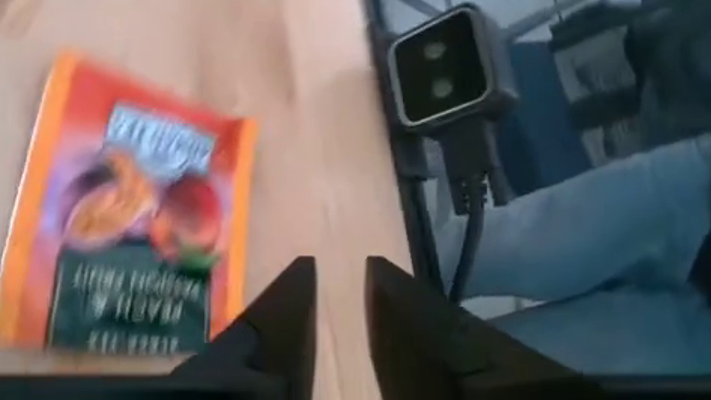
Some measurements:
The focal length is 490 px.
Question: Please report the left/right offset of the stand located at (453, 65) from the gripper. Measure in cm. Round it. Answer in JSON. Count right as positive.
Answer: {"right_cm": 6}

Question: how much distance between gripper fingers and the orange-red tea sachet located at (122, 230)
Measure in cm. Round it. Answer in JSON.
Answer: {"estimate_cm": 6}

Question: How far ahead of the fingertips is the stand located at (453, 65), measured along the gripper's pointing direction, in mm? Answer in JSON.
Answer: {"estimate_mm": 119}

